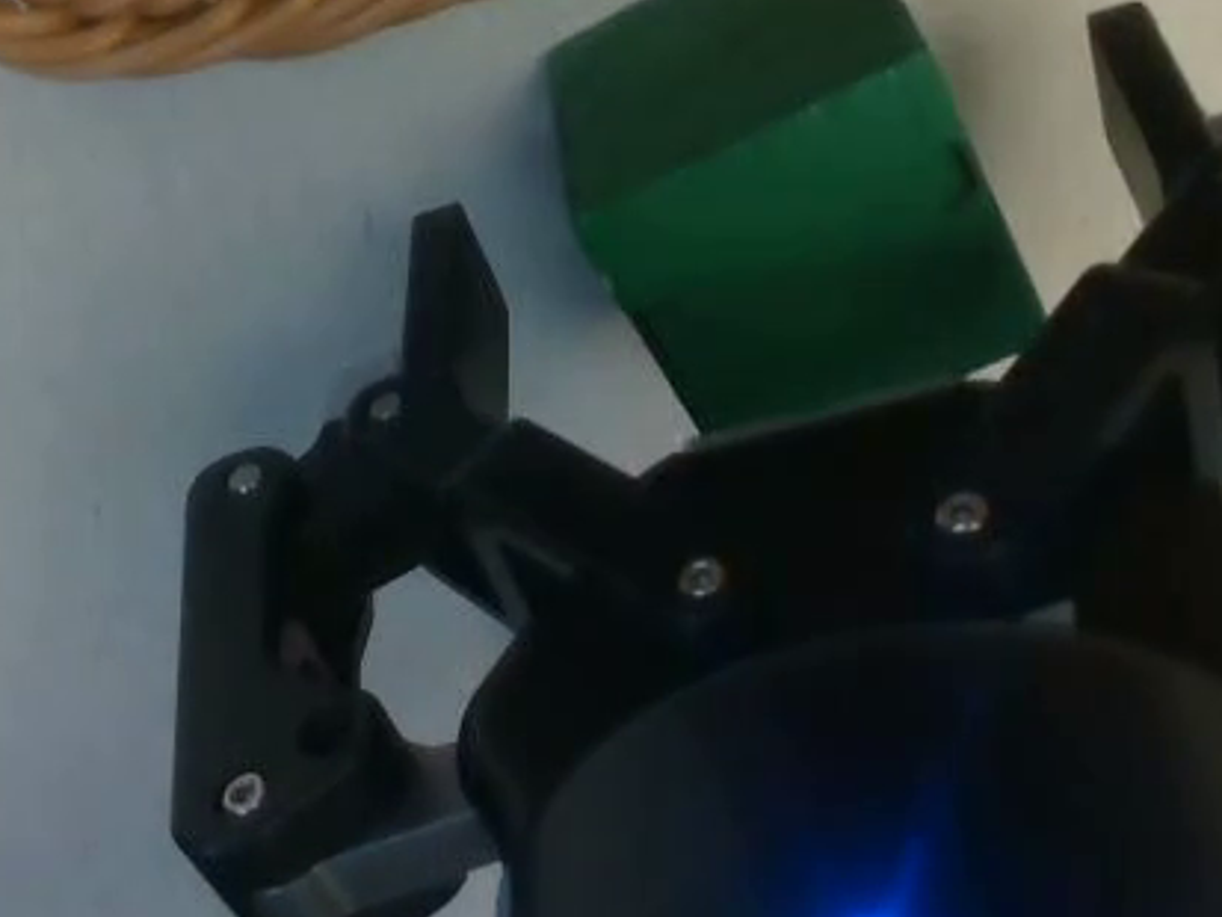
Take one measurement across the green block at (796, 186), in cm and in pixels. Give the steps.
Physical span ≈ 4.7 cm
Edges: (601, 277), (956, 113)
Span in pixels = sqrt((956 - 601)^2 + (277 - 113)^2) = 391 px
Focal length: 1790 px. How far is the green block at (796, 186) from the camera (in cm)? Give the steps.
Distance = focal length * physical span / span in pixels = 1790 * 4.7 / 391 = 21.5 cm
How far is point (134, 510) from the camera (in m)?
0.313
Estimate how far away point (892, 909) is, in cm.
10.4
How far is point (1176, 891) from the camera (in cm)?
10.3
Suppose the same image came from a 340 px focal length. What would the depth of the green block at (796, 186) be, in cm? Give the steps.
Distance = focal length * physical span / span in pixels = 340 * 4.7 / 391 = 4.1 cm
